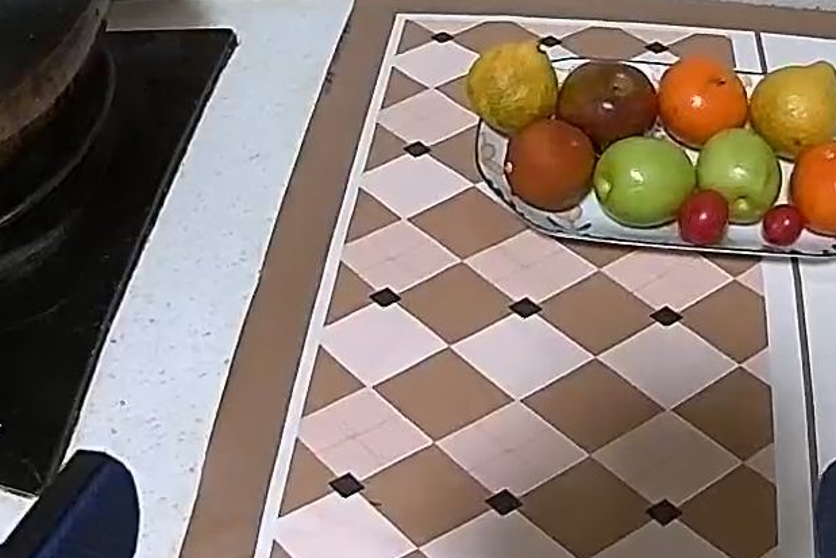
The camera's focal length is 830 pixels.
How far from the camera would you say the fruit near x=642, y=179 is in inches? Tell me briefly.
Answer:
Approximately 18.4 inches.
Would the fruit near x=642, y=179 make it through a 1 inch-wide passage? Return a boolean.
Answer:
False
